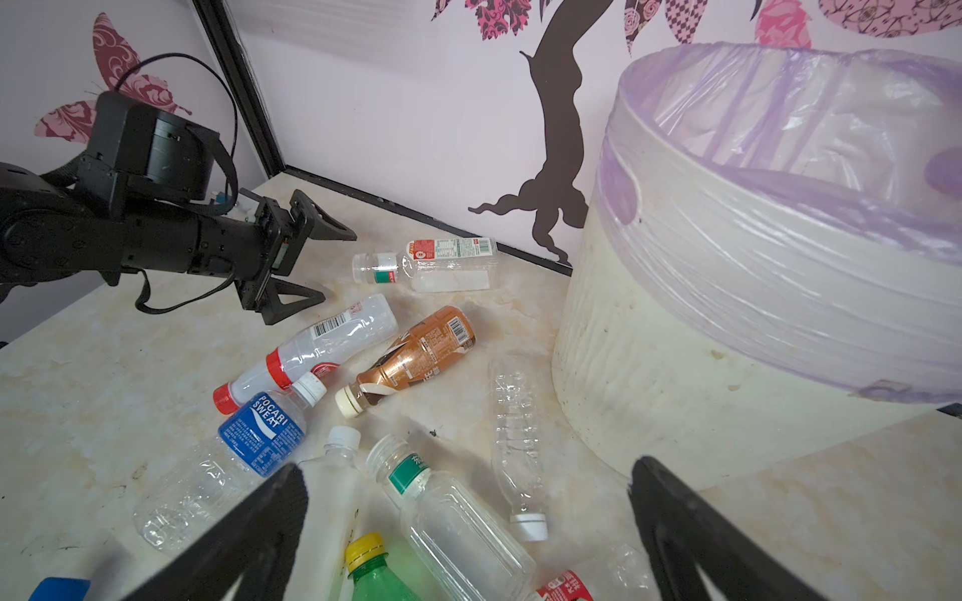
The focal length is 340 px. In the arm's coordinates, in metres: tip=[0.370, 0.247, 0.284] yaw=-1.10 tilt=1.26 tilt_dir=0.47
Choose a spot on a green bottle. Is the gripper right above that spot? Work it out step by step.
Green bottle: at (369, 547)
Going straight down, the gripper lands at: (459, 588)
Error right in the image ≈ -0.072 m
Error up in the image ≈ 0.023 m
Image right, in the arm's axes = (cos(yaw), sin(yaw)) = (cos(-1.10), sin(-1.10)) = (0.454, -0.891)
Image up, in the arm's axes = (-sin(yaw), cos(yaw)) = (0.891, 0.454)
Move = error right * image right + error up * image up = -0.072 * (0.454, -0.891) + 0.023 * (0.891, 0.454) = (-0.012, 0.075) m
Target = tip + move = (0.370, 0.247) + (-0.012, 0.075) = (0.358, 0.322) m
Distance to move = sqrt((-0.012)^2 + 0.075^2) = 0.076 m
Lined up (within 0.02 m)? 0.076 >= 0.02, so no
